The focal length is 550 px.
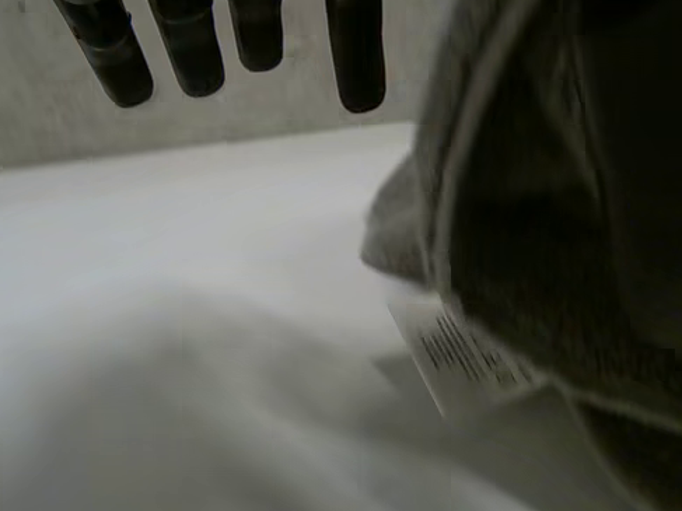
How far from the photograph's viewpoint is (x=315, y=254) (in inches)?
13.08

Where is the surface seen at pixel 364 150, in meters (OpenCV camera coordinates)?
(0.029, -0.125, 0.648)

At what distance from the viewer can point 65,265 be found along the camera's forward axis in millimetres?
312

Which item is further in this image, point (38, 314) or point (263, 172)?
point (263, 172)

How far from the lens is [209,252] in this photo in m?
0.329

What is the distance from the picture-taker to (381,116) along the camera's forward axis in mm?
853

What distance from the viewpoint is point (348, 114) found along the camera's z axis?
2.650 feet

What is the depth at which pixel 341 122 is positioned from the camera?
31.62 inches

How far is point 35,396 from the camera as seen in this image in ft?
0.661

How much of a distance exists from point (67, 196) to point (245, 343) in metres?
0.285

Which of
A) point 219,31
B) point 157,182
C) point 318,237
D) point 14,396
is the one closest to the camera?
point 14,396

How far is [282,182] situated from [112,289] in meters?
0.235

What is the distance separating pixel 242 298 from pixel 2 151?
1.325 feet

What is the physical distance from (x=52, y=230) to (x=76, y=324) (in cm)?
14.3

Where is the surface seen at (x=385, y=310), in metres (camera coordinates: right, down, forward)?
(0.022, 0.027, 0.269)

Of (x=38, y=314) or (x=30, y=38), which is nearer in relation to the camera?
(x=38, y=314)

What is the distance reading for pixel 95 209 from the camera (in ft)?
1.342
